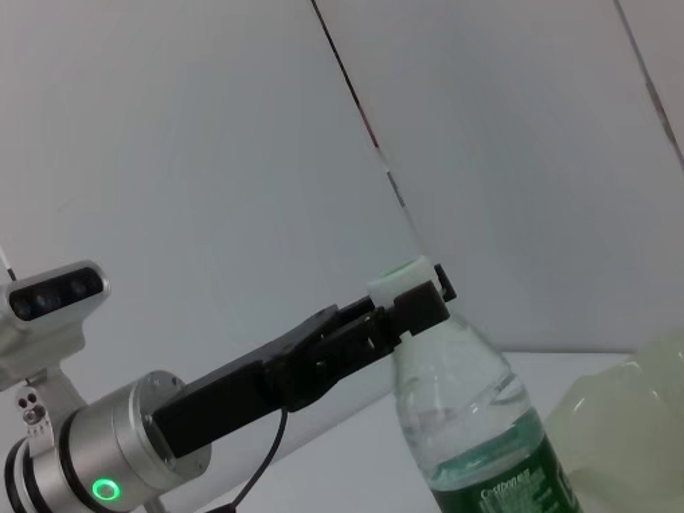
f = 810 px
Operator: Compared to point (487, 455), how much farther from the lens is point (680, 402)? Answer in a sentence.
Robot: Along the optical axis, point (680, 402) lies beyond point (487, 455) by 15.7 cm.
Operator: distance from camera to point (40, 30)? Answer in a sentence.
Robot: Measured from the camera, point (40, 30) is 79.3 cm away.
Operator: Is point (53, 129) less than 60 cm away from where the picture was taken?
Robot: No
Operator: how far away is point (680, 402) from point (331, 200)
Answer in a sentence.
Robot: The straight-line distance between point (331, 200) and point (680, 402) is 48.3 cm.
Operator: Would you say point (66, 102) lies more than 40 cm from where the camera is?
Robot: Yes
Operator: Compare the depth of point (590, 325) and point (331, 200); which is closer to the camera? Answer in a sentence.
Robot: Of point (590, 325) and point (331, 200), nearest the camera position is point (590, 325).
